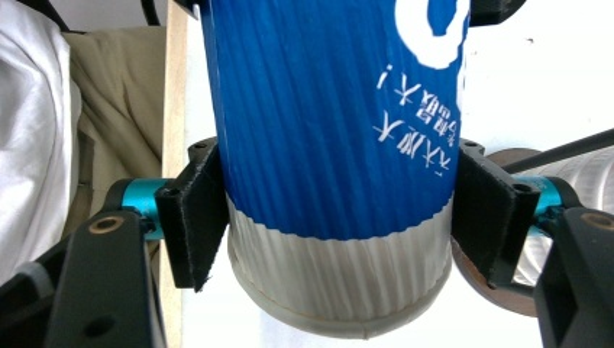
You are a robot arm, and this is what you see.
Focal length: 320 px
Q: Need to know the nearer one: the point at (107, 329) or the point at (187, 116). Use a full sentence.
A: Between the point at (187, 116) and the point at (107, 329), the nearer to the camera turns out to be the point at (107, 329).
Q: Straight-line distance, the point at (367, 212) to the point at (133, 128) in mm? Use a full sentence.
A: The distance of the point at (367, 212) from the point at (133, 128) is about 280 millimetres.
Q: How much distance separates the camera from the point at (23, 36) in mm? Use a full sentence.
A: The point at (23, 36) appears at a camera distance of 257 millimetres.
